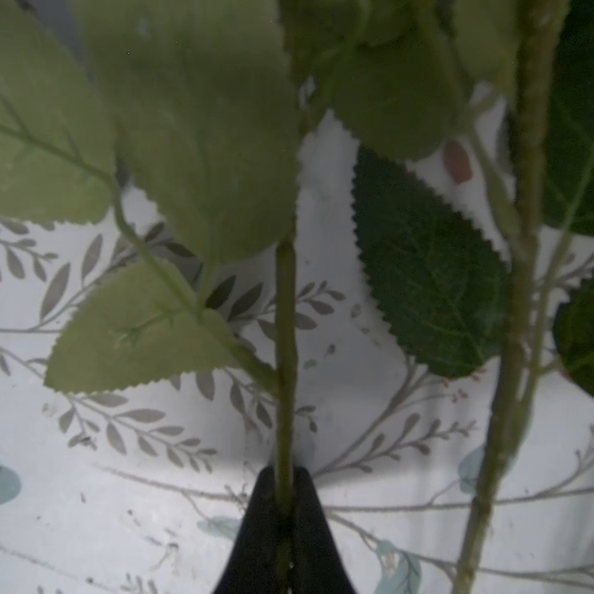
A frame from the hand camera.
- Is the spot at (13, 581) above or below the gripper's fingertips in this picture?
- below
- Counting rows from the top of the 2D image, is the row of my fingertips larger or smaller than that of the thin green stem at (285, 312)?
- larger
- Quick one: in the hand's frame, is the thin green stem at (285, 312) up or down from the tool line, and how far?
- up 5 centimetres
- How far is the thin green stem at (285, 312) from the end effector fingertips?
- 5 centimetres
